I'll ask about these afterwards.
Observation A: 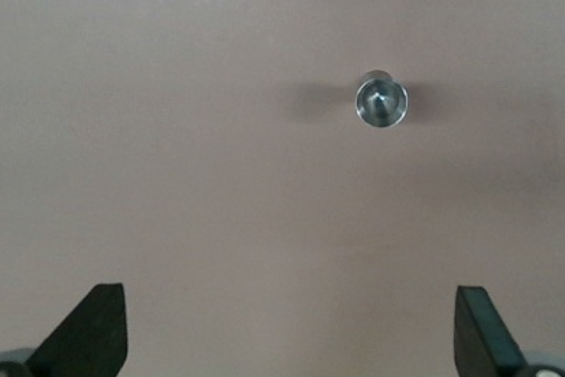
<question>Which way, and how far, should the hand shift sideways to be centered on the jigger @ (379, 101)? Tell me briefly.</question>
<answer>Around 0.059 meters right.</answer>
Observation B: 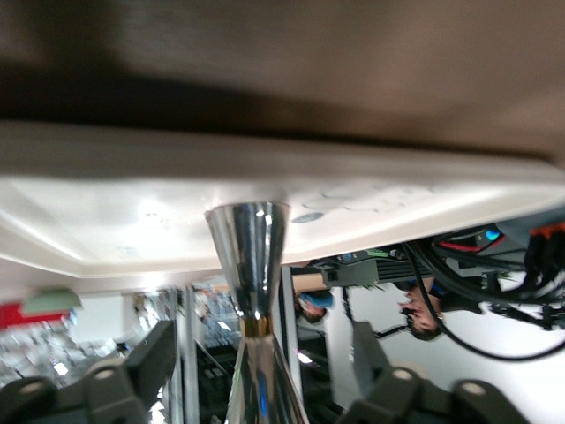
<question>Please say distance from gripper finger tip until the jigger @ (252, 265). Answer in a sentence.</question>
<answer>The fingertips are 0.046 meters from the jigger @ (252, 265).</answer>
